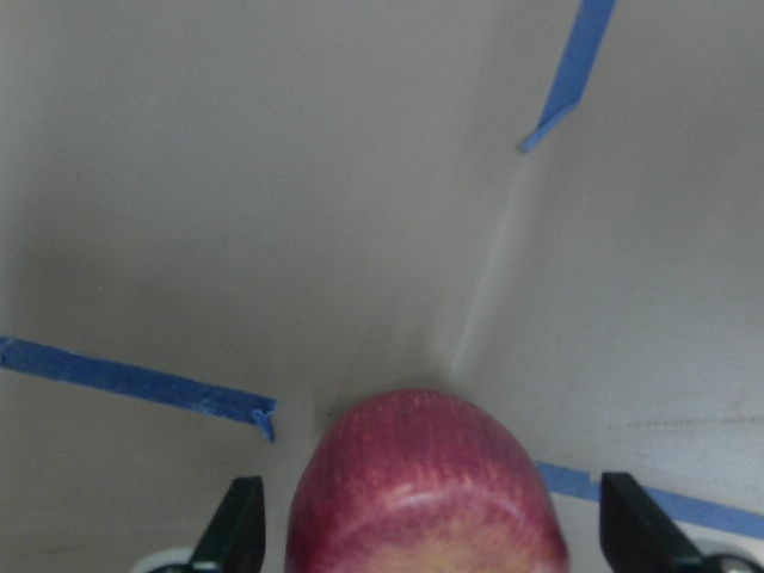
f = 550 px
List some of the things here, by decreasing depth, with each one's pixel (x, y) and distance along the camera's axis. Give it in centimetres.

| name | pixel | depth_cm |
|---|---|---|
| blue tape strip | [561, 480] | 19.0 |
| blue tape strip | [30, 358] | 16.4 |
| blue tape strip | [587, 32] | 16.0 |

